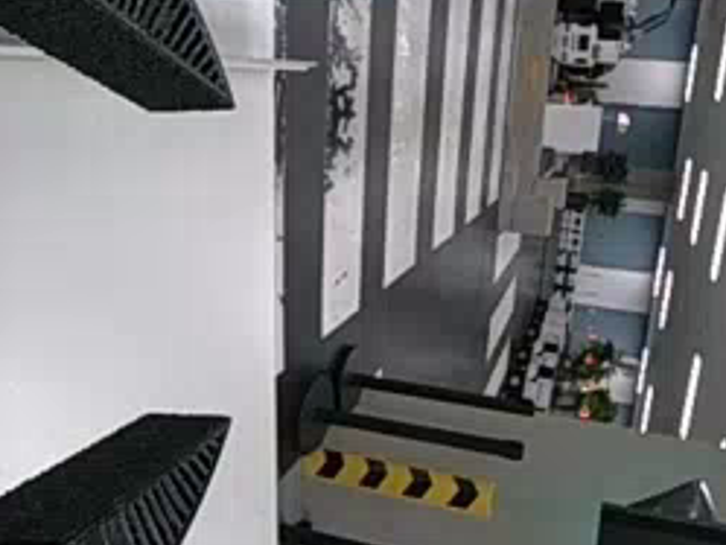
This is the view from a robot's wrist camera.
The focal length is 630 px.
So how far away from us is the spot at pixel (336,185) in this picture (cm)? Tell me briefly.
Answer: 262 cm from the camera.
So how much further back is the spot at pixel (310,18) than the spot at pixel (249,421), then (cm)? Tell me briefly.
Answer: My estimate is 155 cm.
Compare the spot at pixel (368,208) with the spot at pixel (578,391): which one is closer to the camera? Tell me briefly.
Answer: The spot at pixel (368,208) sits closer.
